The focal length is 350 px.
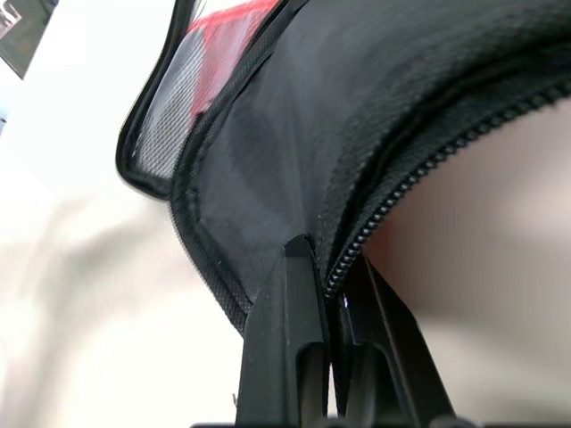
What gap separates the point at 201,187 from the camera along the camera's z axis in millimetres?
151

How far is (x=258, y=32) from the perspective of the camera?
0.165 m

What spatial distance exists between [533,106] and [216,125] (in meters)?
0.128

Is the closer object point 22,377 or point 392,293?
point 392,293

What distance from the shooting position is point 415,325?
2.51 inches

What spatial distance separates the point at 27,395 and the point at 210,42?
251 millimetres

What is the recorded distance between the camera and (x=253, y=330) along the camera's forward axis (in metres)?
0.065

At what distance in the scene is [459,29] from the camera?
6.7 cm

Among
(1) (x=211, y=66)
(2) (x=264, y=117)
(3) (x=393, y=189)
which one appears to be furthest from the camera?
(1) (x=211, y=66)

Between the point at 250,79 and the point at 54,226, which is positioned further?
the point at 54,226

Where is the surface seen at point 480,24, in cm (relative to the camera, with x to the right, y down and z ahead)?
(3.6, -3.4, 6.3)

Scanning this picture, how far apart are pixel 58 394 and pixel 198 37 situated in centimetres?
22.9

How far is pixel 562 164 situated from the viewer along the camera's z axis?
9.8 centimetres

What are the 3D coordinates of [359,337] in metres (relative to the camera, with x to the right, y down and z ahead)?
(0.014, 0.022, 0.061)

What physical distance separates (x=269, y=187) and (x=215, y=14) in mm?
142

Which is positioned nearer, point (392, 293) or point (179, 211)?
point (392, 293)

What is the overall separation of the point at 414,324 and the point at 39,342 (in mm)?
268

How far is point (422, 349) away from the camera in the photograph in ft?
0.200

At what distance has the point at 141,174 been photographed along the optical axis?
0.650 ft

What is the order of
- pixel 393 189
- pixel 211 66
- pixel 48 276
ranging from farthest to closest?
pixel 48 276 → pixel 211 66 → pixel 393 189

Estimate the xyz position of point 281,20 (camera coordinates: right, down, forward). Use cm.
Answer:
(0.0, -8.5, 15.5)

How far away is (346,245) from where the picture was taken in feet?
0.225

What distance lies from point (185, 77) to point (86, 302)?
15.5 cm
